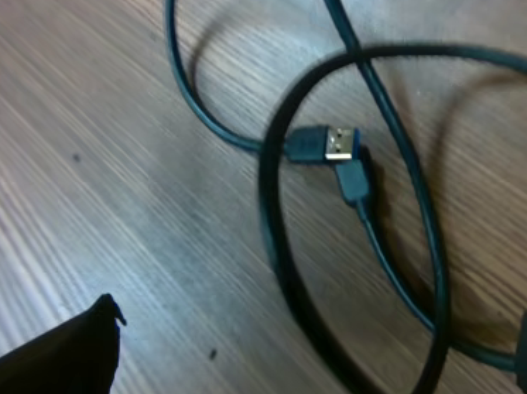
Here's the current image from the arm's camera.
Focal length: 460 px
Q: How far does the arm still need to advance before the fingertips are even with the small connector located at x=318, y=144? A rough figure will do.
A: 10 cm
